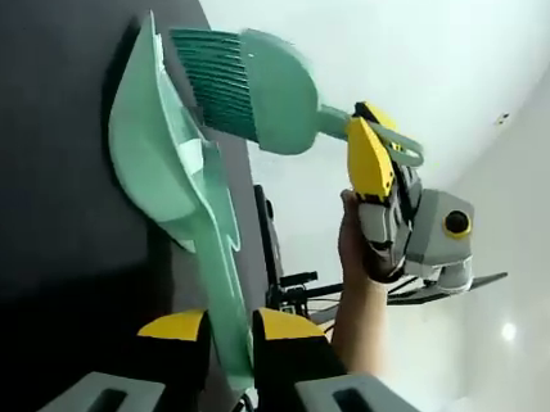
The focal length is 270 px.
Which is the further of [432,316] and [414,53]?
[432,316]

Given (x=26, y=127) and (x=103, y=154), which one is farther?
(x=103, y=154)

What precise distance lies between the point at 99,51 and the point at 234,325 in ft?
0.45

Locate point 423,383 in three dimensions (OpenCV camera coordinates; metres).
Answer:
(1.501, 1.681, 1.905)

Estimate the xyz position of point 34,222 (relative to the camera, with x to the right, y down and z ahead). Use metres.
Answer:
(-0.065, 0.006, 0.053)

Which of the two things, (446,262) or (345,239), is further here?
(345,239)

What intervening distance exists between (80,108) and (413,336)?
2.78 meters

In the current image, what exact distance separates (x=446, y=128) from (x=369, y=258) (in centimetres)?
125.6

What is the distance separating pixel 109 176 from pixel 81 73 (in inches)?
1.79

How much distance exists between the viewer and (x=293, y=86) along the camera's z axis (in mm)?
165

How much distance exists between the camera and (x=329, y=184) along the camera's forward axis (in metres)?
1.43

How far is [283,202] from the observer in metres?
1.54

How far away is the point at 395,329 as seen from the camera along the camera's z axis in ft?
7.11

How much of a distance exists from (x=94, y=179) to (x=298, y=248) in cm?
237.3

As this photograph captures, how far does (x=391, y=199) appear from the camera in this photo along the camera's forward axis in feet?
0.59

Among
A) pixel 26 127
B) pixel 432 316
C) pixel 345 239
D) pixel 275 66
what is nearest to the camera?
pixel 26 127

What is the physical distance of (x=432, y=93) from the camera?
0.89 metres

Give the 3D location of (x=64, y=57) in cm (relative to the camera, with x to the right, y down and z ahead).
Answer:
(-7.5, -5.5, 6.6)

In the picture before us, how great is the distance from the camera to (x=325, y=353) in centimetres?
8.1

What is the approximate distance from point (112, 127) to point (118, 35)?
67 mm

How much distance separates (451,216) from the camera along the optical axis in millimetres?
211

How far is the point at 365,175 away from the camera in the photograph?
17.0 cm

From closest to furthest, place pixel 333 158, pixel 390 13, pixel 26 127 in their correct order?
pixel 26 127 → pixel 390 13 → pixel 333 158
